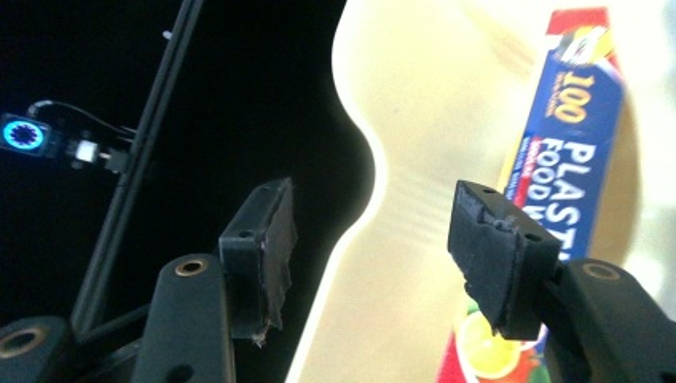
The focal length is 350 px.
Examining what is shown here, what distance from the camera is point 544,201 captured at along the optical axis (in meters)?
0.19

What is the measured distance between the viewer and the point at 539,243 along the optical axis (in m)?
0.07

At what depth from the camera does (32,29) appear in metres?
0.69

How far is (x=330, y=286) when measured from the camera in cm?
24.2

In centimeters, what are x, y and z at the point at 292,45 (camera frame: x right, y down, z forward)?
(-11.8, -38.5, 91.4)

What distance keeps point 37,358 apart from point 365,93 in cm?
21.6

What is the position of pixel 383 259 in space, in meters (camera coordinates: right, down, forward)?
(0.034, 0.050, 0.255)

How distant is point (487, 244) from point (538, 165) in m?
0.14

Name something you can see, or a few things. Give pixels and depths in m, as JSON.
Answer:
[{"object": "box", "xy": [576, 136], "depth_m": 0.190}]

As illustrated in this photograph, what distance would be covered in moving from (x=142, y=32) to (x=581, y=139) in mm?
876

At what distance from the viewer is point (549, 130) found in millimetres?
200

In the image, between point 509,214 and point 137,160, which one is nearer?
point 509,214

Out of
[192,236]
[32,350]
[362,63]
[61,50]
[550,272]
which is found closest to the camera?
[32,350]

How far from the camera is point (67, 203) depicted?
760 millimetres

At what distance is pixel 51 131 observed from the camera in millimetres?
721

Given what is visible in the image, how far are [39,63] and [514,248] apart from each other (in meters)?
0.94

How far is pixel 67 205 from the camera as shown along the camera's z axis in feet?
2.50

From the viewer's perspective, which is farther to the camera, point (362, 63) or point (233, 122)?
point (233, 122)
